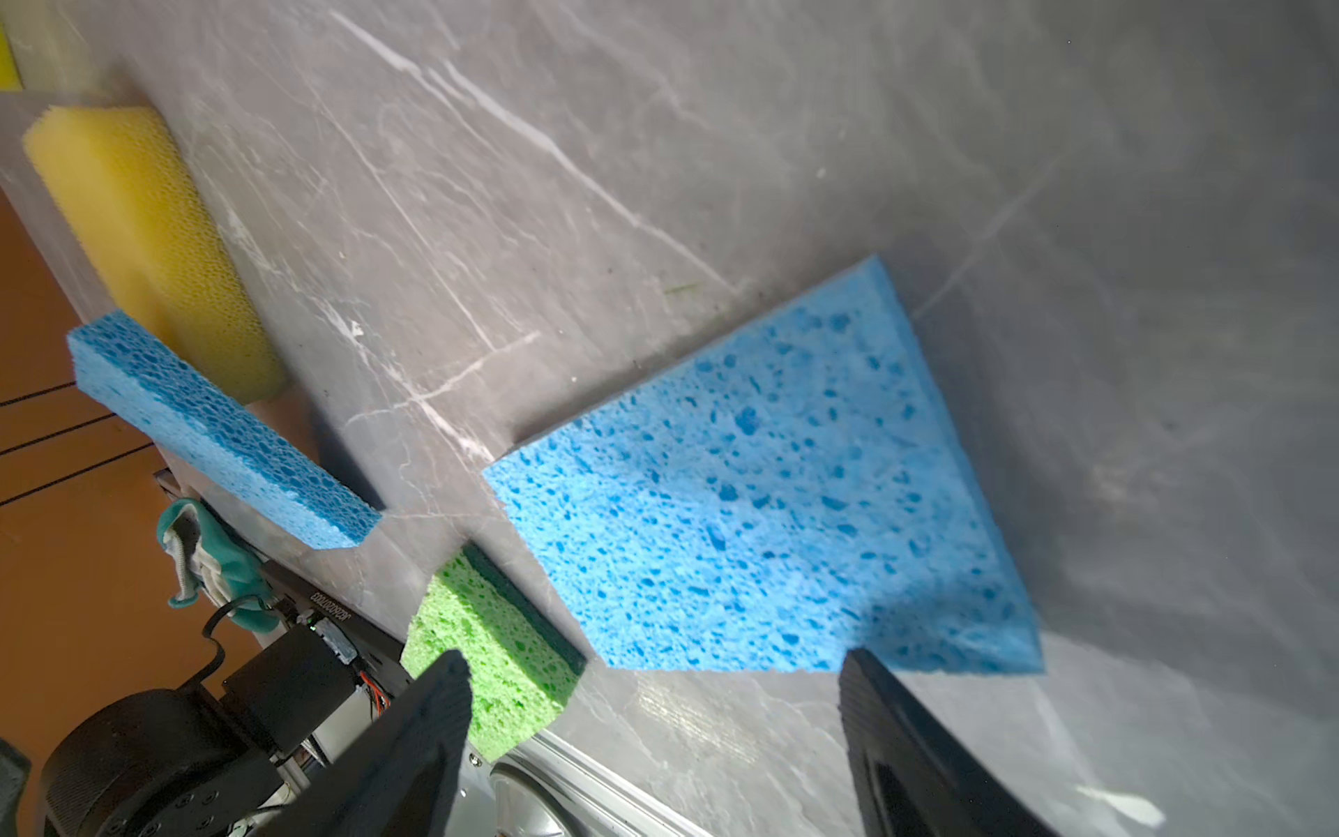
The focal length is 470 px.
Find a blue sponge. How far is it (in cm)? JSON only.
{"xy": [750, 518], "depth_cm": 10.0}
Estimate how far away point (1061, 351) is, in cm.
7.4
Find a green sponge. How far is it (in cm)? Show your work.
Location: (476, 614)
Edges: (425, 595), (549, 723)
Apparent span = √((549 - 425)² + (723 - 595)²) = 178 px
Physical span ≈ 6.8 cm
Distance from the camera = focal length × physical span / apparent span = 470 × 6.8 / 178 = 18.0 cm
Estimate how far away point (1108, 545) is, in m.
0.08
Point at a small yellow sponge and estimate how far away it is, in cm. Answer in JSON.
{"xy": [104, 155], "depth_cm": 16.9}
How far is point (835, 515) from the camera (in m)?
0.09
